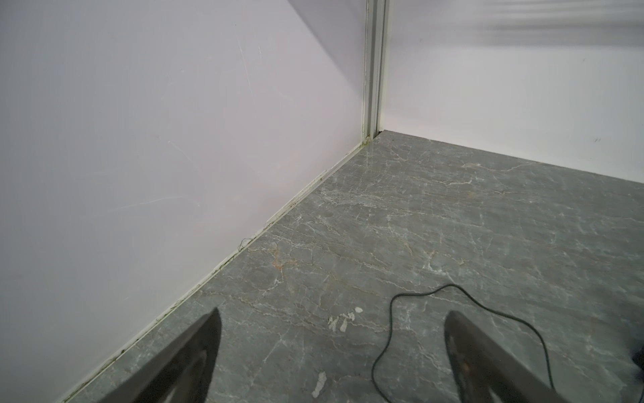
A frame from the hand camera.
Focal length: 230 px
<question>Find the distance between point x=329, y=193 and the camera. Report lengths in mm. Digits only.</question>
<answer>380</answer>
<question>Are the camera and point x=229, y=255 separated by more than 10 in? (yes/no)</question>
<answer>Yes</answer>
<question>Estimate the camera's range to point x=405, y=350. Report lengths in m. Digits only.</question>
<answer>0.201</answer>
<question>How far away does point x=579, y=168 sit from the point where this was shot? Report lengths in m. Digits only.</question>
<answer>0.395</answer>
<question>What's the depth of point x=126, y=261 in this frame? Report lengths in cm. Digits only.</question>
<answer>24.0</answer>
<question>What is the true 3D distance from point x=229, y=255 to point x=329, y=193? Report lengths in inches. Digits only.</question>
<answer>7.1</answer>
